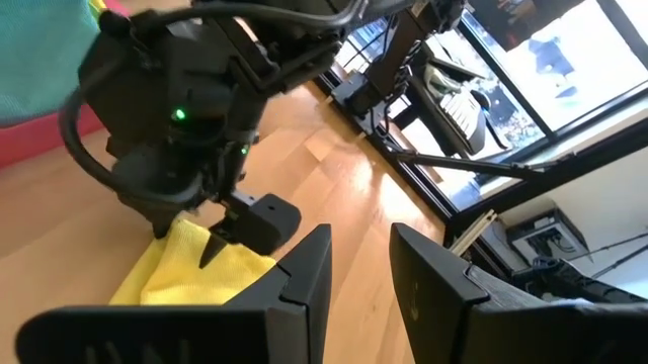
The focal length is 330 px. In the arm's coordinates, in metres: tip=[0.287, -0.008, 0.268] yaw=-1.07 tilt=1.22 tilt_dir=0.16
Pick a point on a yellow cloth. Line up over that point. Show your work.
Yellow cloth: at (167, 281)
Where the gripper would land: below the image
Error right in the image: about 0.015 m
Error up in the image: about 0.090 m
Image right, in the arm's axes = (cos(yaw), sin(yaw)) = (cos(-1.07), sin(-1.07)) = (0.480, -0.877)
Image up, in the arm's axes = (-sin(yaw), cos(yaw)) = (0.877, 0.480)
Move = error right * image right + error up * image up = 0.015 * (0.480, -0.877) + 0.090 * (0.877, 0.480) = (0.086, 0.030) m
Goal = tip + move = (0.287, -0.008) + (0.086, 0.030) = (0.373, 0.022) m
Length of the move = sqrt(0.086^2 + 0.030^2) = 0.091 m
Lined up before moving (within 0.02 m)? 0.091 >= 0.02, so no
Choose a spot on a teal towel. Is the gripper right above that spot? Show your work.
Teal towel: at (48, 26)
Where the gripper would land: below the image
Error right in the image: about -0.175 m
Error up in the image: about 0.238 m
Image right, in the arm's axes = (cos(yaw), sin(yaw)) = (cos(-1.07), sin(-1.07)) = (0.480, -0.877)
Image up, in the arm's axes = (-sin(yaw), cos(yaw)) = (0.877, 0.480)
Move = error right * image right + error up * image up = -0.175 * (0.480, -0.877) + 0.238 * (0.877, 0.480) = (0.125, 0.268) m
Goal = tip + move = (0.287, -0.008) + (0.125, 0.268) = (0.412, 0.260) m
Length of the move = sqrt(0.125^2 + 0.268^2) = 0.296 m
Lined up (within 0.02 m)? 0.296 >= 0.02, so no
